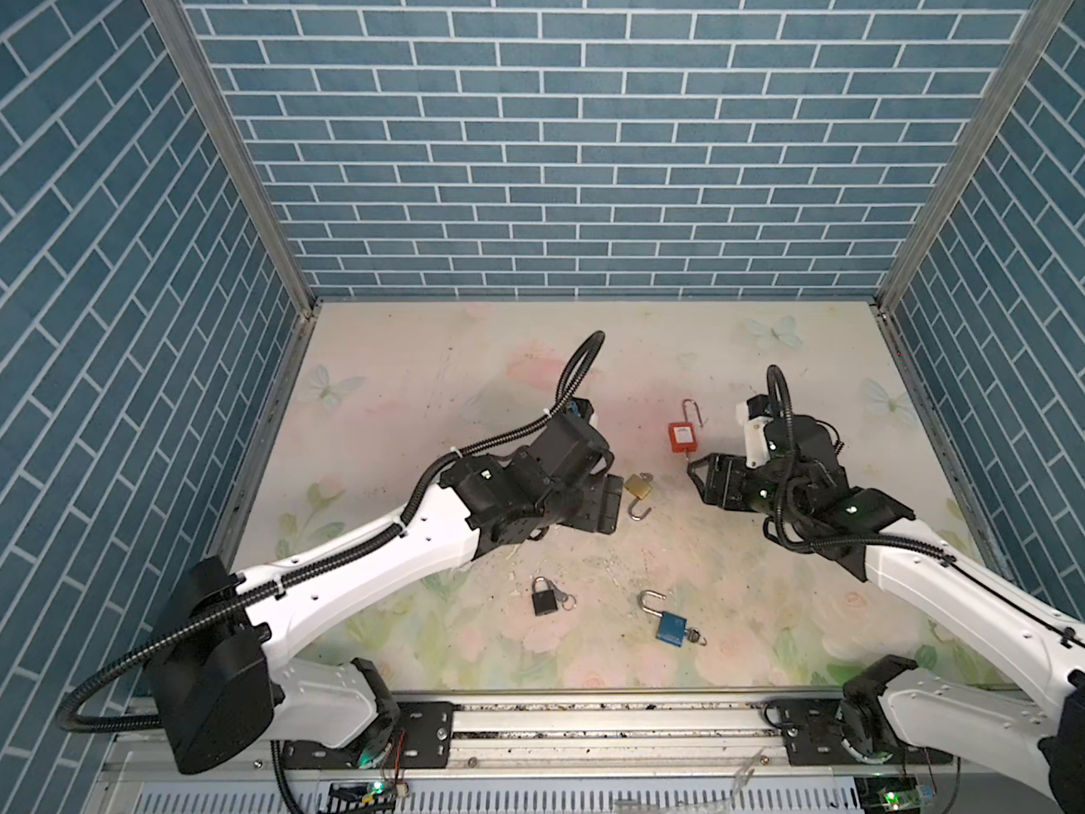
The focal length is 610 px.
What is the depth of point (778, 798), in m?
0.717
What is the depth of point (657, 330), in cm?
119.8
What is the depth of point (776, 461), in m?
0.667
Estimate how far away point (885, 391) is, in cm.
110.4
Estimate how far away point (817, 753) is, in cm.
74.0
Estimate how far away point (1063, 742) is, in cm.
42.6
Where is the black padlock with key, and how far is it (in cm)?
(546, 598), 85.5 cm
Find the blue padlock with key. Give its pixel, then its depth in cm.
(674, 629), 82.9 cm
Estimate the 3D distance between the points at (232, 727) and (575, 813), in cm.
46.2
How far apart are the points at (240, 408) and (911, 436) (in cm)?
114.8
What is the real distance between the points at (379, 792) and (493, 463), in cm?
45.7
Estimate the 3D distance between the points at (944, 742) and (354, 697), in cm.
57.3
